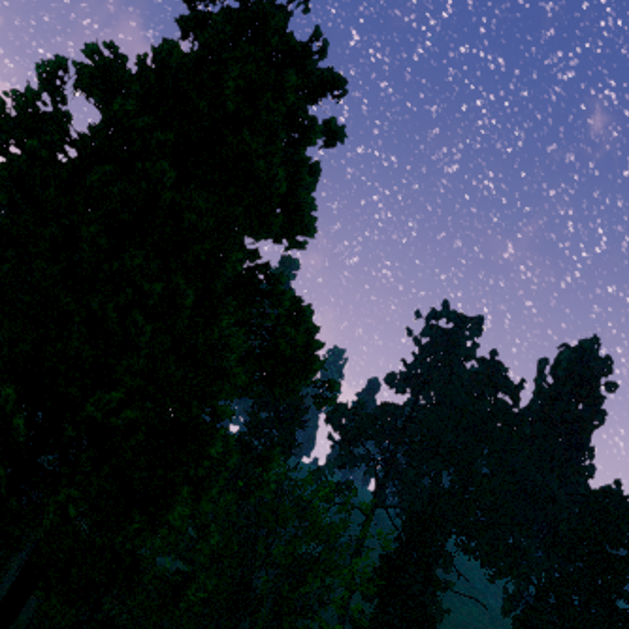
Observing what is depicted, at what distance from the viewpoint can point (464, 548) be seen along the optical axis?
236ft

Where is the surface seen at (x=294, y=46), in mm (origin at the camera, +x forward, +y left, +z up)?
(16913, 551, 8041)

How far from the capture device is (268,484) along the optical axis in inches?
553

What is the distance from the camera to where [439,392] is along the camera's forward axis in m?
78.1

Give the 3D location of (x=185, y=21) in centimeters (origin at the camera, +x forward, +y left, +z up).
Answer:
(1771, 399, 919)

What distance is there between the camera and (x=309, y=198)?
54.1 feet

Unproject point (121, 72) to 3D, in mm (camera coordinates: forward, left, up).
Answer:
(14145, 4695, 5986)

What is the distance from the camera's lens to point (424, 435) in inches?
3146

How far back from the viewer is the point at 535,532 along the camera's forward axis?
263 ft

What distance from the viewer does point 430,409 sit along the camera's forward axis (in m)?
76.7

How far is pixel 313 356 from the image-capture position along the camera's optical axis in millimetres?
20929

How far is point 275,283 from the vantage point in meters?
15.4
